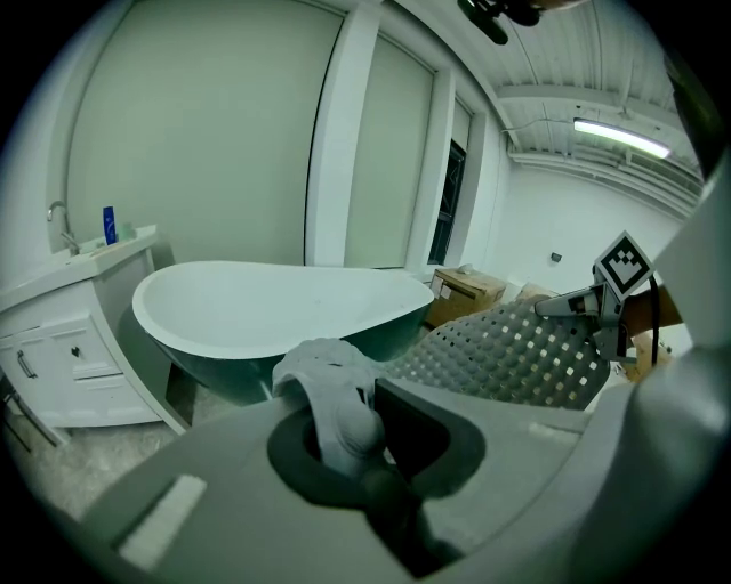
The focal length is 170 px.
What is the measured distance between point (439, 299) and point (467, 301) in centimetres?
24.5

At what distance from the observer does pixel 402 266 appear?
161.8 cm

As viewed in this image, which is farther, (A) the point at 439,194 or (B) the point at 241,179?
(A) the point at 439,194

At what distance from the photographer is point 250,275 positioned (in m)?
0.727

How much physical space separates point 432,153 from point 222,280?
5.637 ft

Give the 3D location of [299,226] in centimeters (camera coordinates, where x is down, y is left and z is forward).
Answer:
(-41.1, 39.1, 97.5)

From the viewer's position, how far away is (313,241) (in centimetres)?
94.7

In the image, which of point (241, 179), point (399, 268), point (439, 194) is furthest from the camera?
point (399, 268)

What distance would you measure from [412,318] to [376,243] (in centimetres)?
82.6

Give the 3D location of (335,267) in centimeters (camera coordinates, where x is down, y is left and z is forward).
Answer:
(-16.5, 18.1, 106.2)

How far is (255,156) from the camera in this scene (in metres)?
0.667

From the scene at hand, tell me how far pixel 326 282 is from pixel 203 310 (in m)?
0.621

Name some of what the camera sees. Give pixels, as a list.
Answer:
- mat (515,354)

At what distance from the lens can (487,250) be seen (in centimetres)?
219.6

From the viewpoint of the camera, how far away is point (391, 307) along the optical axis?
108.0cm

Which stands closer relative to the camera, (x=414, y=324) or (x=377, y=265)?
(x=414, y=324)

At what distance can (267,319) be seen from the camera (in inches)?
31.68

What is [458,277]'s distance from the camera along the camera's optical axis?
1.219 m
